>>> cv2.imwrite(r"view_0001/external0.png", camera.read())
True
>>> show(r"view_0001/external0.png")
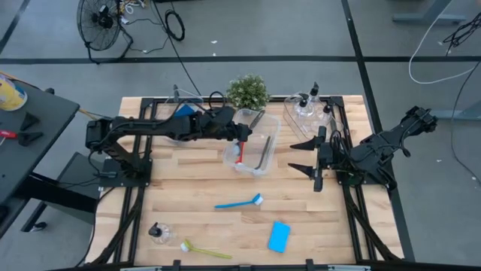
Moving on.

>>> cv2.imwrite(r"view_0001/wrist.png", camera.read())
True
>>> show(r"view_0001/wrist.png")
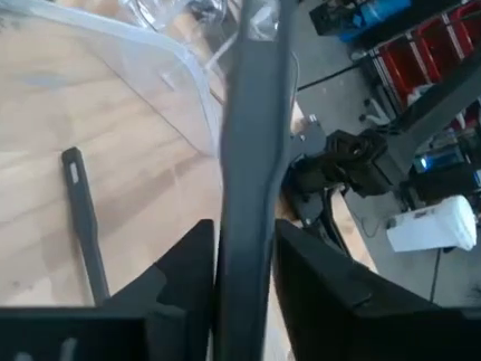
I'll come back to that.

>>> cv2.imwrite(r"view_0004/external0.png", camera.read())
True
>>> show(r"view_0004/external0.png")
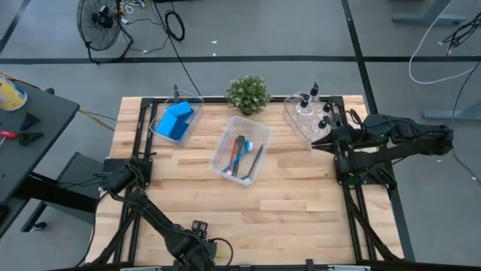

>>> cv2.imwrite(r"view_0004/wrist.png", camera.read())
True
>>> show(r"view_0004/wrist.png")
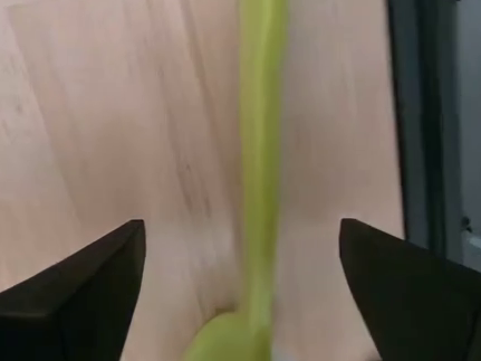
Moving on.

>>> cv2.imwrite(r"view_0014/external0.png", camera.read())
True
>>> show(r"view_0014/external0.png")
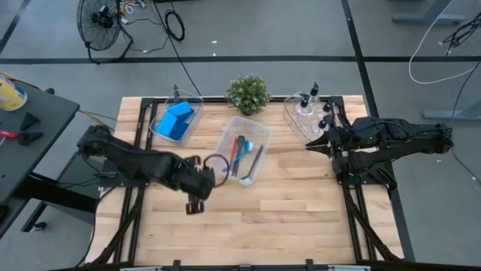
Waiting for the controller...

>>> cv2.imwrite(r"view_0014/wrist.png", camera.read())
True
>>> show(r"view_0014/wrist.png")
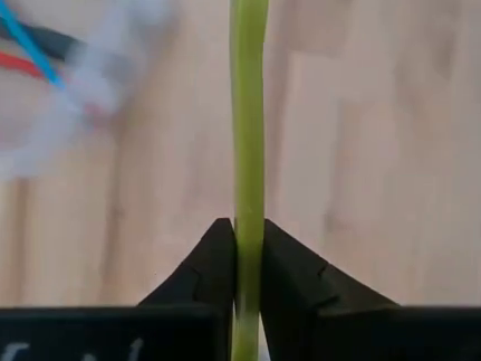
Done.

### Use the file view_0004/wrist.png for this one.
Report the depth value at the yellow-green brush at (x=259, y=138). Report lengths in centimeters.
10

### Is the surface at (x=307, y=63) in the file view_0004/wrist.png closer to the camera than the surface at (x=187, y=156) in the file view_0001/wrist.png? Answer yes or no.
Yes.

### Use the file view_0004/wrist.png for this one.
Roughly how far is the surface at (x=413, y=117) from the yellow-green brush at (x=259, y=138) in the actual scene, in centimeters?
5

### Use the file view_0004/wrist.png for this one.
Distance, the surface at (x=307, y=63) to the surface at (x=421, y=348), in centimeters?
8

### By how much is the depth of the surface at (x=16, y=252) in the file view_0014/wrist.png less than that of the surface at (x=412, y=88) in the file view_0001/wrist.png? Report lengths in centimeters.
368

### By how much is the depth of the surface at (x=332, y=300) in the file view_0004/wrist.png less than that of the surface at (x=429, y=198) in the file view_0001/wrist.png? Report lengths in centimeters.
368

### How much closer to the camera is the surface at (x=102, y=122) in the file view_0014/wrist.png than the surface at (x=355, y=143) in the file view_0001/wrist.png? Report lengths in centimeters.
20

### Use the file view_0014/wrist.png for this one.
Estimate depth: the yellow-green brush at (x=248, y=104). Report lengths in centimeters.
10

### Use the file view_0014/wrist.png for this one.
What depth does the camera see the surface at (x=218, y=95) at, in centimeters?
31

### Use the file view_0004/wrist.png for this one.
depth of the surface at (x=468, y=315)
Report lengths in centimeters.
6

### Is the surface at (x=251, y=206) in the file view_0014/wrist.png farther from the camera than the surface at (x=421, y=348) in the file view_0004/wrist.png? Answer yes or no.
Yes.

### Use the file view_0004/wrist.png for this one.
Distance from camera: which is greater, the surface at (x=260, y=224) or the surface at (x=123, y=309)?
surface at (x=260, y=224)

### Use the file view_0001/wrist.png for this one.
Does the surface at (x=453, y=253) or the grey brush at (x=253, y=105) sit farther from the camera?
surface at (x=453, y=253)

